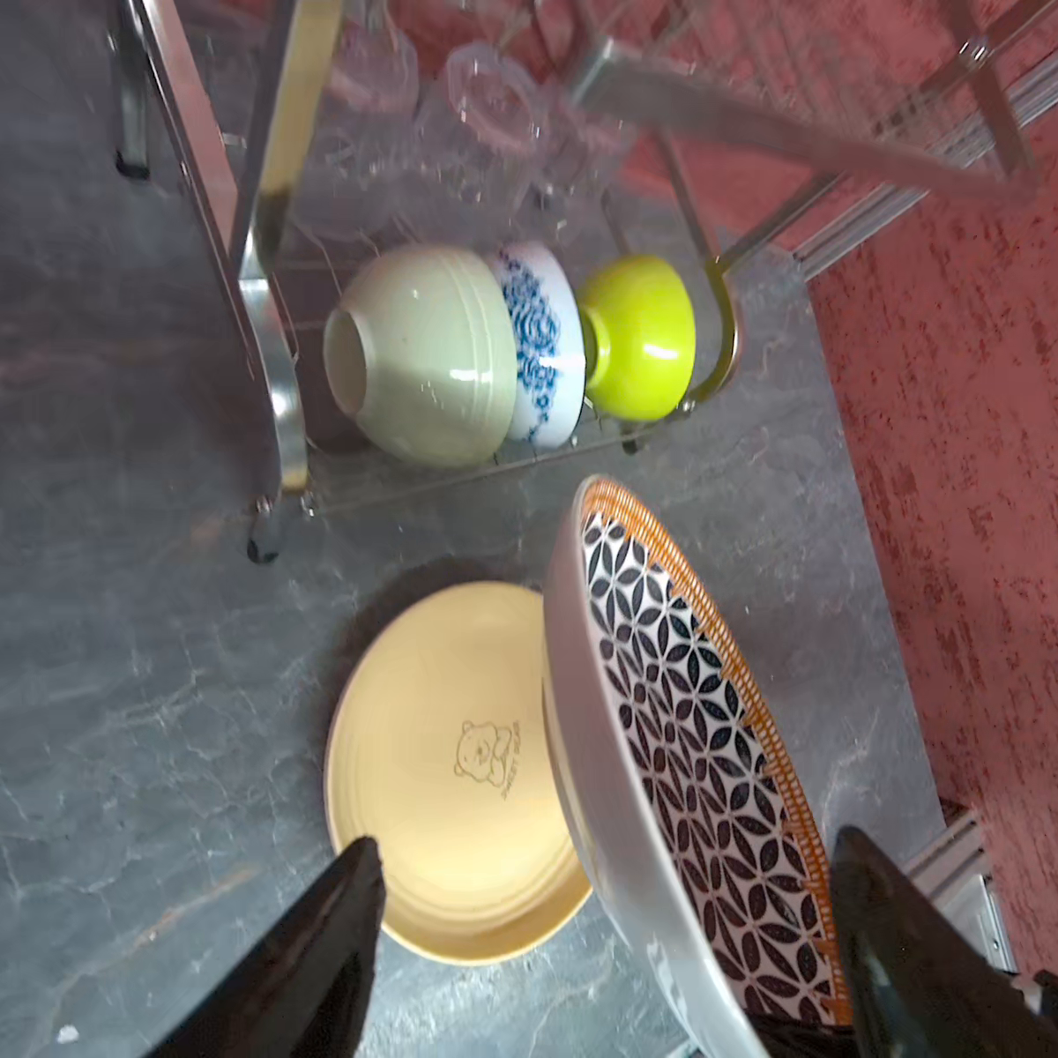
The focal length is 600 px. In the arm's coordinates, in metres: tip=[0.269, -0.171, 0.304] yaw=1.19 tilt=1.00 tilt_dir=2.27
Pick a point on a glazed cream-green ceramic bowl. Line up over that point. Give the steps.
Glazed cream-green ceramic bowl: pixel (422, 365)
Where the gripper would land: (270, 803)
Gap right in the image ~ 0.009 m
Gap up in the image ~ 0.178 m
Image right, in the arm's axes = (cos(yaw), sin(yaw)) = (cos(1.19), sin(1.19)) = (0.372, 0.928)
Image up, in the arm's axes = (-sin(yaw), cos(yaw)) = (-0.928, 0.372)
Move = gap right * image right + gap up * image up = 0.009 * (0.372, 0.928) + 0.178 * (-0.928, 0.372) = (-0.162, 0.075) m
Target = tip + move = (0.269, -0.171) + (-0.162, 0.075) = (0.107, -0.096) m
Length of the move = sqrt((-0.162)**2 + 0.075**2) = 0.179 m
Already lined up (within 0.02 m)? 0.179 >= 0.02, so no
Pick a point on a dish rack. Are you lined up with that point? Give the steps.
Dish rack: pixel (628, 53)
Where the gripper would land: (270, 803)
Gap right in the image ~ -0.019 m (measured in the arm's xy plane; from this camera angle, the point appears right of the landing spot)
Gap up in the image ~ 0.118 m
Image right, in the arm's axes = (cos(yaw), sin(yaw)) = (cos(1.19), sin(1.19)) = (0.372, 0.928)
Image up, in the arm's axes = (-sin(yaw), cos(yaw)) = (-0.928, 0.372)
Move = gap right * image right + gap up * image up = -0.019 * (0.372, 0.928) + 0.118 * (-0.928, 0.372) = (-0.117, 0.026) m
Target = tip + move = (0.269, -0.171) + (-0.117, 0.026) = (0.152, -0.145) m
Length of the move = sqrt((-0.117)**2 + 0.026**2) = 0.120 m
Lined up (within 0.02 m)? 0.120 >= 0.02, so no
